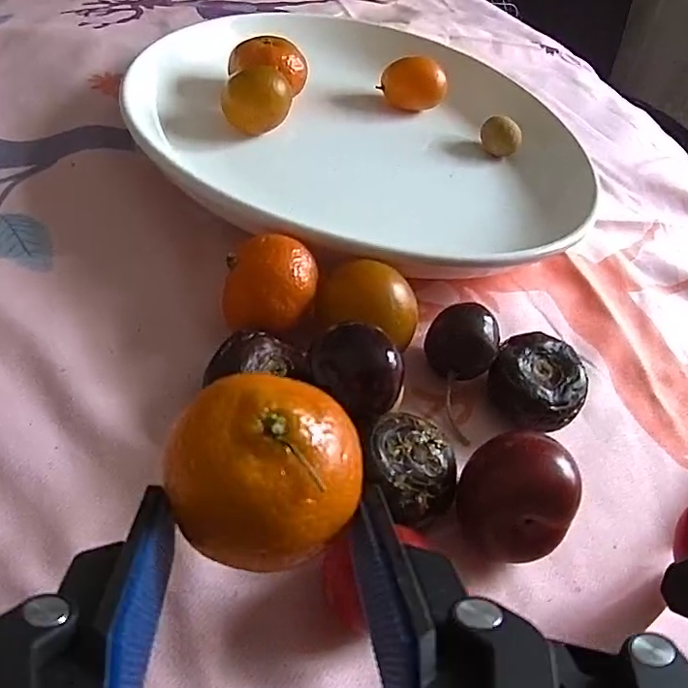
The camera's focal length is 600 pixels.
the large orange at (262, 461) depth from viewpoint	0.103 m.
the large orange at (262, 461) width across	0.038 m.
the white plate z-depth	0.285 m.
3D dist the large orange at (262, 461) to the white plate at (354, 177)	0.214 m.
